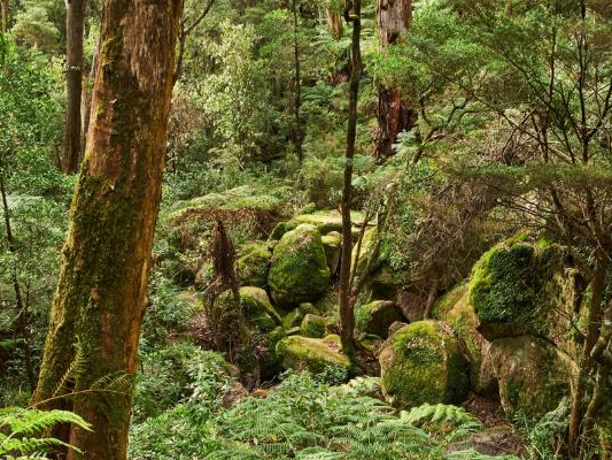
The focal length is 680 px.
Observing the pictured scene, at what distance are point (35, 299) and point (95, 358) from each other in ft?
18.3

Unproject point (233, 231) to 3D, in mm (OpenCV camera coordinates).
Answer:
(-1422, 34, 13795)

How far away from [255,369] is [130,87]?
781 cm

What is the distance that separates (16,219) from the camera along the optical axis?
797cm

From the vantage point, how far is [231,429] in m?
4.62

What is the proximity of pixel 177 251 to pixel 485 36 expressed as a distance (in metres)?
8.84

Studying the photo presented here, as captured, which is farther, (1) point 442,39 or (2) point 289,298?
(2) point 289,298

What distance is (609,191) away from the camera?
5.46 m

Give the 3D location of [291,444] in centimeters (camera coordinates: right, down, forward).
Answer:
(-9, 133, 428)

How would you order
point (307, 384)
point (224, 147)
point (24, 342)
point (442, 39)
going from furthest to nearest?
1. point (224, 147)
2. point (24, 342)
3. point (442, 39)
4. point (307, 384)

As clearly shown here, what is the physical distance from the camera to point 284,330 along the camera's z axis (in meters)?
11.5

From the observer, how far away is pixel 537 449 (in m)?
6.13

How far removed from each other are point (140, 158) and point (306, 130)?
50.5ft

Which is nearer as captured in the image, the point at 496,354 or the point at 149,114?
the point at 149,114

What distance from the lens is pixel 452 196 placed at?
28.9ft

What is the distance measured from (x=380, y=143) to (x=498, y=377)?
20.1 feet

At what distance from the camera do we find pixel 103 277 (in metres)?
3.20

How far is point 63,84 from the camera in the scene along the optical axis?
19.6 m

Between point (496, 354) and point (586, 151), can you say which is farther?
point (496, 354)

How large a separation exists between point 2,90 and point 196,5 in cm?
1260

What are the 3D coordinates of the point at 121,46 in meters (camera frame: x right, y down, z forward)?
(-0.84, -0.84, 3.22)

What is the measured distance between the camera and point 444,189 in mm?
8813

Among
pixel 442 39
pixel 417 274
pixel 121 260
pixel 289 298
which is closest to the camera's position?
pixel 121 260
